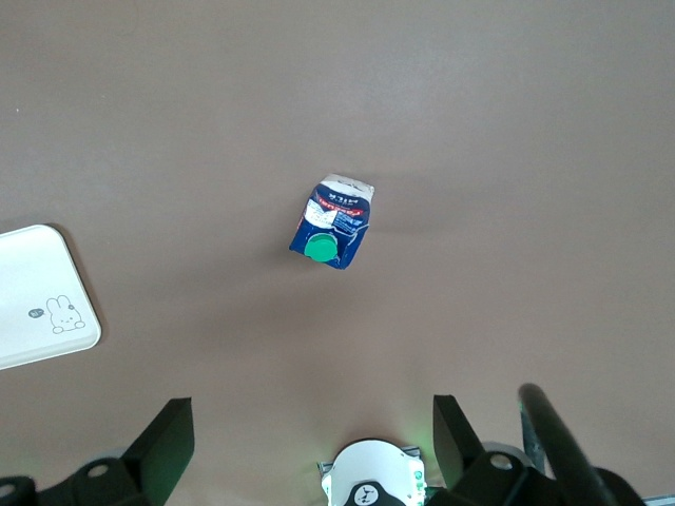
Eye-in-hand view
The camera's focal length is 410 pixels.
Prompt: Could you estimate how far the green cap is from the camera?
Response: 0.447 m

